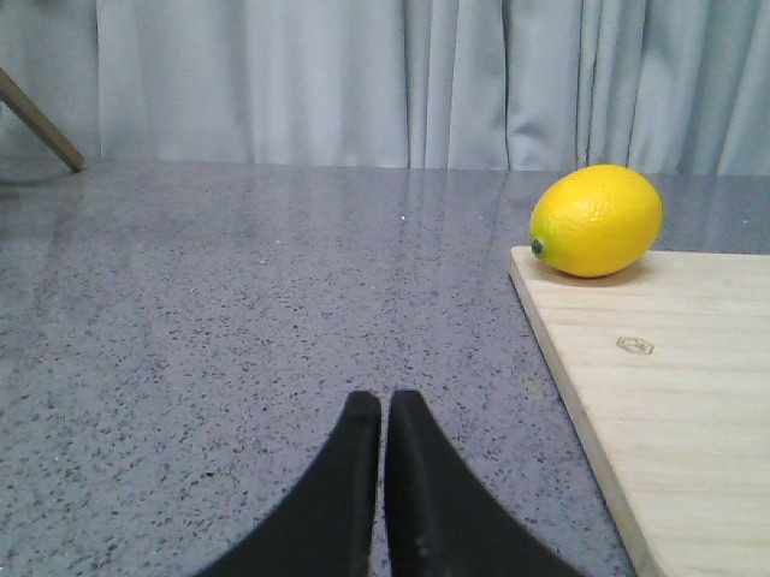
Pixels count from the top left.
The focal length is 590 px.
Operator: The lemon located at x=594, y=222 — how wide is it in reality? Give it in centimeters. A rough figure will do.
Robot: Probably around 8 centimeters.
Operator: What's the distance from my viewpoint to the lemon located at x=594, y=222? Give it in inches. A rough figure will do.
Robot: About 13 inches from the camera.
